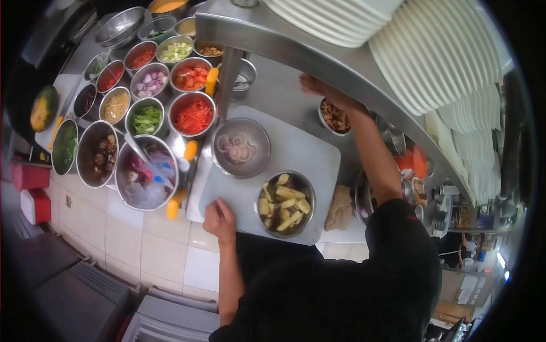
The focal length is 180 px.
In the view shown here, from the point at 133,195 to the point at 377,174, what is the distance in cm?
54.9

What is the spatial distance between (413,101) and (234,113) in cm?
45.6

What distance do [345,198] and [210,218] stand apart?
42.6 centimetres

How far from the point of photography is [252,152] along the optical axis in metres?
0.485

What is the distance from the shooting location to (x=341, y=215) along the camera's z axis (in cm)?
51.4

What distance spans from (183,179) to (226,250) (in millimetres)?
233

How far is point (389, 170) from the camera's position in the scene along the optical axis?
0.294m

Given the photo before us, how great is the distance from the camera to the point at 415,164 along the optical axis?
0.539 m

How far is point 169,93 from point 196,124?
0.533 feet

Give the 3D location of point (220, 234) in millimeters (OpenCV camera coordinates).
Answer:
(-117, 184, 417)

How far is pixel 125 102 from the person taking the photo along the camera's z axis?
0.363 m

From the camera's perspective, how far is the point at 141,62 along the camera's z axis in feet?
1.324

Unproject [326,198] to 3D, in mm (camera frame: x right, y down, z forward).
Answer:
(203, 118, 547)

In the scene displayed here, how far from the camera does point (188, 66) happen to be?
17.59 inches

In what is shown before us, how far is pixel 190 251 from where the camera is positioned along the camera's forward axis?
114.4cm

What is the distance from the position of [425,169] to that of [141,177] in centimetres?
111.1

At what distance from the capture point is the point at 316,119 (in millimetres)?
605

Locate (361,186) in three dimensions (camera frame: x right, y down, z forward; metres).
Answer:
(0.326, 0.079, 0.525)
